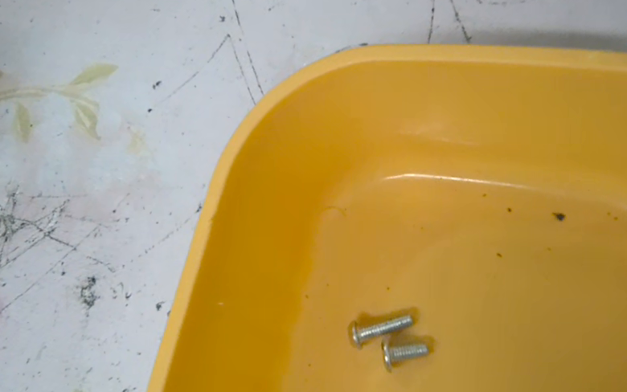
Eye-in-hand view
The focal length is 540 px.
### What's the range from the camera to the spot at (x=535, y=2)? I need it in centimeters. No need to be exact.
22

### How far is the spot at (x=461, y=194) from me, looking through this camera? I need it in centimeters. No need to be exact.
21

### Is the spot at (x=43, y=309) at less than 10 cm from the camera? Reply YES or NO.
NO

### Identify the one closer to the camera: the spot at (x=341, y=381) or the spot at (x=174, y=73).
spot at (x=341, y=381)

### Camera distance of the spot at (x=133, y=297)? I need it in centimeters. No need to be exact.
25

